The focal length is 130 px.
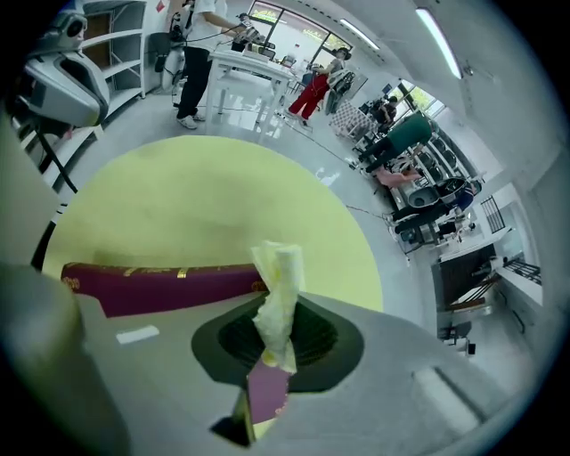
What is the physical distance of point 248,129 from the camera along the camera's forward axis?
141.5 centimetres

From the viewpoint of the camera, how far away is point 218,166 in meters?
0.192

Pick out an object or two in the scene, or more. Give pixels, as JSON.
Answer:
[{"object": "bunched pale cloth", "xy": [278, 286]}]

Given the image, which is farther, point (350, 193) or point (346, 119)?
point (346, 119)

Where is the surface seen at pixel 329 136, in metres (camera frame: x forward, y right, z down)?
(2.385, 0.974, -1.808)

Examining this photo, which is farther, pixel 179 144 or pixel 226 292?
pixel 179 144

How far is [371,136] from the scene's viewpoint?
229.9cm

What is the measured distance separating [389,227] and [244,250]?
2.557 m

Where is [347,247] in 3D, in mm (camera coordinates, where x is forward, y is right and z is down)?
(239, 124, 44)

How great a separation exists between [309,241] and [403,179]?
272.1 centimetres

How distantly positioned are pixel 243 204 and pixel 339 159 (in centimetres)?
240.6

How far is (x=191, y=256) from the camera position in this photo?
0.132m

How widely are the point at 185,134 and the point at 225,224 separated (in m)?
1.743

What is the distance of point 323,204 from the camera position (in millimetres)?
255

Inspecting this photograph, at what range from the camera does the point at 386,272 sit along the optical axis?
4.751ft

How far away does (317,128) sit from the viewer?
2303 millimetres

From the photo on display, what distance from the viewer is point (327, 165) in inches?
70.43

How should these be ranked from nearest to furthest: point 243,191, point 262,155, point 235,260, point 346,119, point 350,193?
point 235,260, point 243,191, point 262,155, point 350,193, point 346,119
